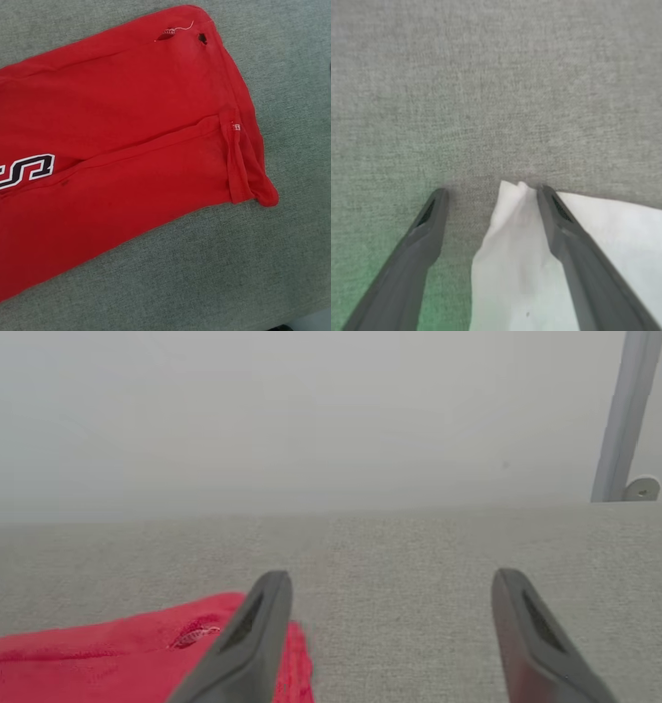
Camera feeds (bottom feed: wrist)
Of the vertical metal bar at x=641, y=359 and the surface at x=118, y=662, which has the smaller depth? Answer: the surface at x=118, y=662
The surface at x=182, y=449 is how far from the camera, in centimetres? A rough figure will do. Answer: ~57 cm
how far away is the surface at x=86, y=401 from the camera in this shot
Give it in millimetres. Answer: ~546 mm
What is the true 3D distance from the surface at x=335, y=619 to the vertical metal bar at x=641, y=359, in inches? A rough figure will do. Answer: ~18 in
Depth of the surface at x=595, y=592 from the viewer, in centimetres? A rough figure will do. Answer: ~30 cm
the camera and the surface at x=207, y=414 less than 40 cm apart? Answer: no
